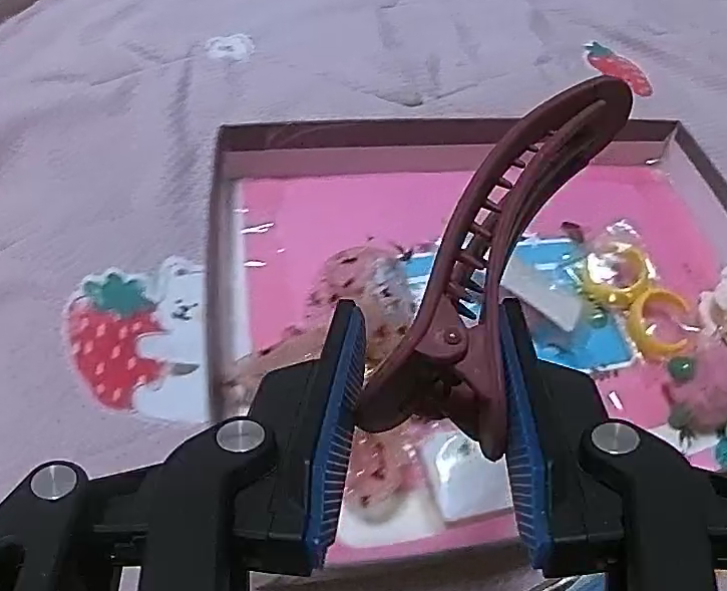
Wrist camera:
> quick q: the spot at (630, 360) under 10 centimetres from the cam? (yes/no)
no
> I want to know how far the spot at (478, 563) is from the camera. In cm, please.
about 23.6 centimetres
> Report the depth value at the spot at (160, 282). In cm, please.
about 29.8 centimetres
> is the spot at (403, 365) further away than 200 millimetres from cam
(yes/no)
no
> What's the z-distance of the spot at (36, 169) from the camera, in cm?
about 31.5 centimetres
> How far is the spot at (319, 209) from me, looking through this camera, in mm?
about 337 millimetres
